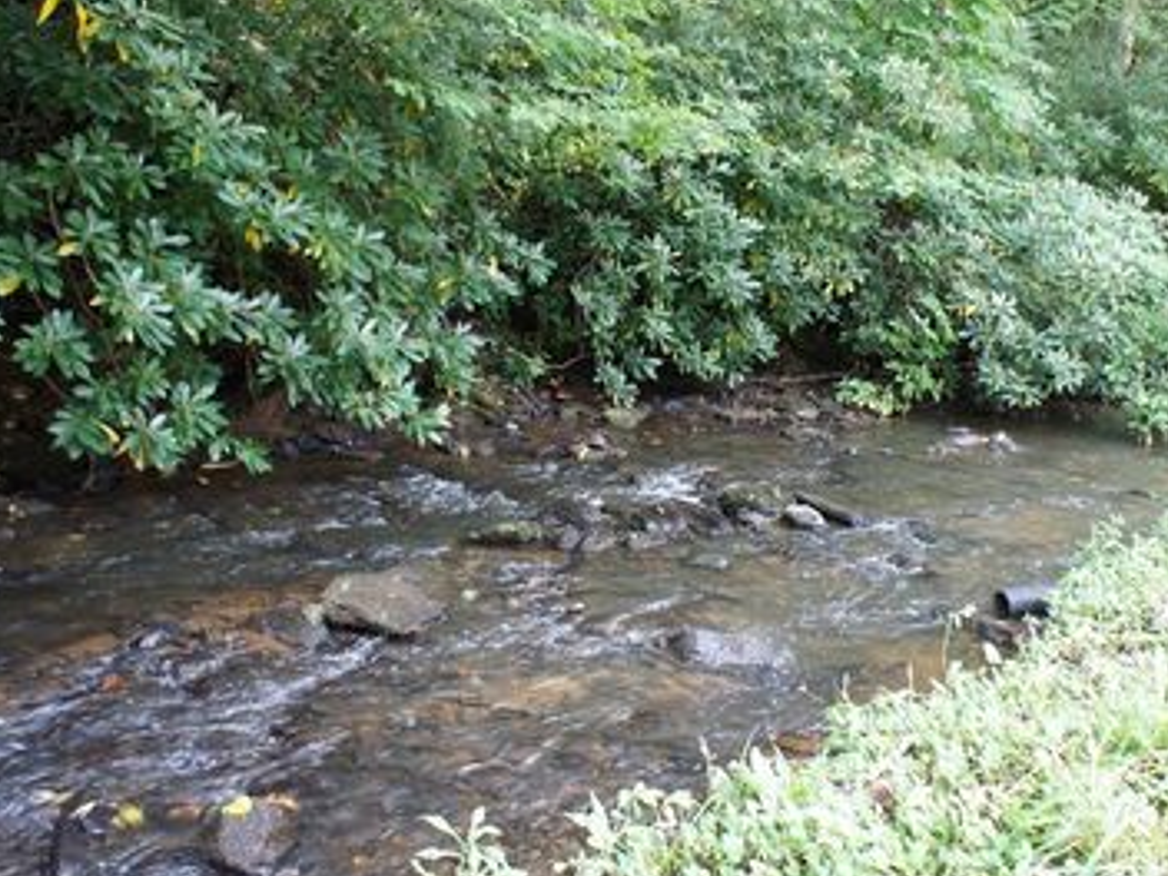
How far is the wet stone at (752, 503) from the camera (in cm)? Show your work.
Opposite edges: (717, 507), (782, 502)
True span ≈ 36.9 cm
Span in pixels = sqrt((782 - 717)^2 + (507 - 502)^2) = 65 px
Focal length ≈ 1130 px
Distance = focal length * true span / span in pixels = 1130 * 36.9 / 65 = 641.5 cm
